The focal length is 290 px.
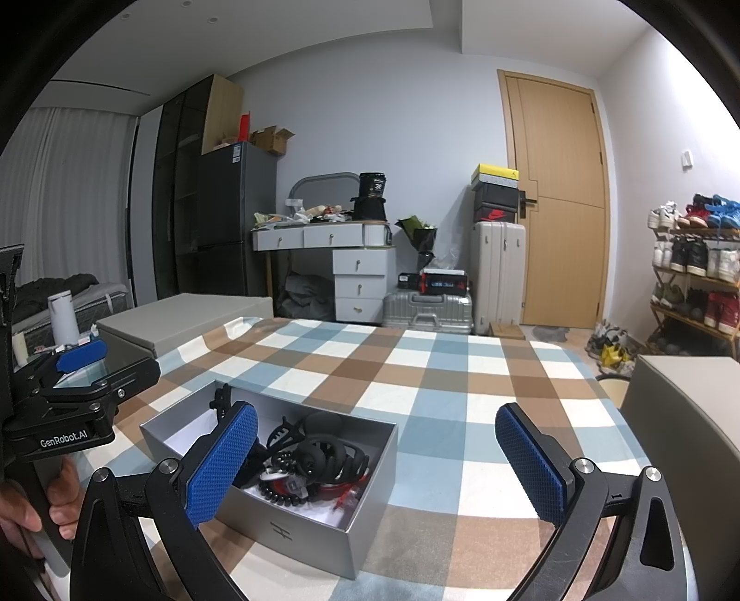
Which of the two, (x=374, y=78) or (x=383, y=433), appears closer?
(x=383, y=433)

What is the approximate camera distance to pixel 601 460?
7.45 inches

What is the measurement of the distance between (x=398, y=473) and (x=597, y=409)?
26.6cm

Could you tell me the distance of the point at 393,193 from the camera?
1.982 m

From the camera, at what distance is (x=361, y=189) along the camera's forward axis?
1.645m

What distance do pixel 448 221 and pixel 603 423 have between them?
1.937m

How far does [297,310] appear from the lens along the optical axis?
1.963 meters

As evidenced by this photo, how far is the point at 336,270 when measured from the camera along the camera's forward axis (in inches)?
69.14

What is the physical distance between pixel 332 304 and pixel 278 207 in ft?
3.376

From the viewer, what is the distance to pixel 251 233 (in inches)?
73.87

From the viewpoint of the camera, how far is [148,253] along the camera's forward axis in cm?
212.7

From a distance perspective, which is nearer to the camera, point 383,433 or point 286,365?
point 383,433

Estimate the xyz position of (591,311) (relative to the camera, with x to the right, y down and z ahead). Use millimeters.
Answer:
(1757, -79, 1869)

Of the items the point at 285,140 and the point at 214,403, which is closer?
the point at 214,403

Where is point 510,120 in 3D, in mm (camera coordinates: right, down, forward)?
(1018, -1546, 1614)

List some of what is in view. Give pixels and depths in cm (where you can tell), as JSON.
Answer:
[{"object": "open grey box", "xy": [319, 532], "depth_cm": 10.9}, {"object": "dark bead bracelet", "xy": [282, 497]}]

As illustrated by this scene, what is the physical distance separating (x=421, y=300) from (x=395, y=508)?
130.7 cm

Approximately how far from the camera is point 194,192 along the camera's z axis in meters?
1.865
